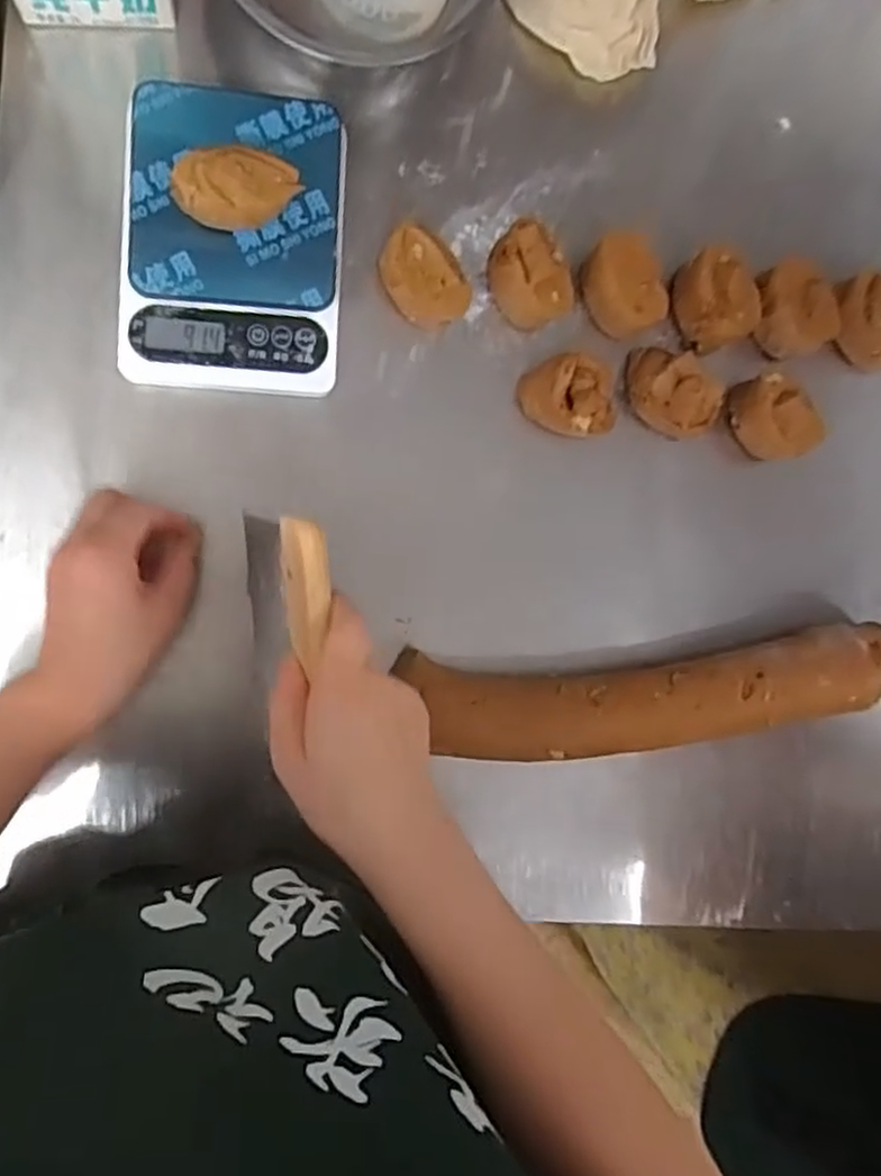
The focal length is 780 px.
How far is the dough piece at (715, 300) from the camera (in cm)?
52.2
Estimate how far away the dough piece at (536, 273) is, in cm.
50.6
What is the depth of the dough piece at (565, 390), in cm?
52.0
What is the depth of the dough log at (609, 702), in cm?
53.3
